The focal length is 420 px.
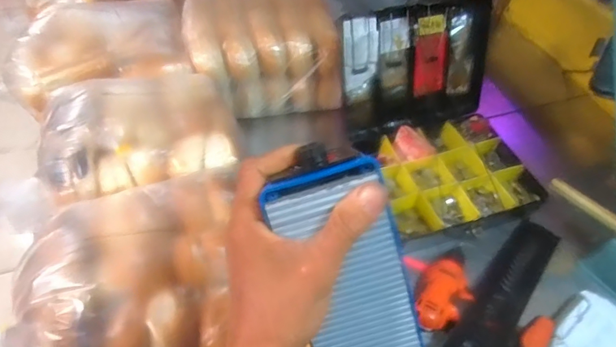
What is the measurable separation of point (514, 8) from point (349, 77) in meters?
0.657

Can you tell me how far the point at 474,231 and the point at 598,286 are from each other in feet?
0.667

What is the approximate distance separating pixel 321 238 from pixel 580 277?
0.646m

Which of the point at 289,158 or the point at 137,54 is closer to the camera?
the point at 289,158

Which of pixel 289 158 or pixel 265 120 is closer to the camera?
pixel 289 158

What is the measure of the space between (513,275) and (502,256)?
34mm

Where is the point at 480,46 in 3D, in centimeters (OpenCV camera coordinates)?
(33.2, -24.4, 82.8)

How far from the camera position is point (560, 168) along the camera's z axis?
107.2 centimetres

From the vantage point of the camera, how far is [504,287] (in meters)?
0.654

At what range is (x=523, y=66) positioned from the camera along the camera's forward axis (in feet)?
3.581

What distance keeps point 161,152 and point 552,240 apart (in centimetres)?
67.7

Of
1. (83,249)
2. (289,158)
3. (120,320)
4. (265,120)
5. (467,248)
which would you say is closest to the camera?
(289,158)

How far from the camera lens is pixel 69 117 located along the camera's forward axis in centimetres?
63.1

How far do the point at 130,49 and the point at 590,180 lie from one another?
1.060 m

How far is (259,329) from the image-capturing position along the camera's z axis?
8.99 inches

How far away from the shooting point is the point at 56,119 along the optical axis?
62.4cm

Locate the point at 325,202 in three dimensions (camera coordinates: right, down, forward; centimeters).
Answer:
(1.1, 1.8, 25.2)

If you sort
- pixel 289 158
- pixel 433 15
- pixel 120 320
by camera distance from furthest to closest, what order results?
pixel 433 15 > pixel 120 320 > pixel 289 158

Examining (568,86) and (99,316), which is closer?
(99,316)

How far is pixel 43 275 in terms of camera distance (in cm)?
45.4

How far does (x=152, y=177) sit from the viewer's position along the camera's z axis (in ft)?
2.014

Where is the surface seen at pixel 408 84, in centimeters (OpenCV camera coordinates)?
(19.4, -17.0, 82.3)

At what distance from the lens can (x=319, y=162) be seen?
10.86 inches
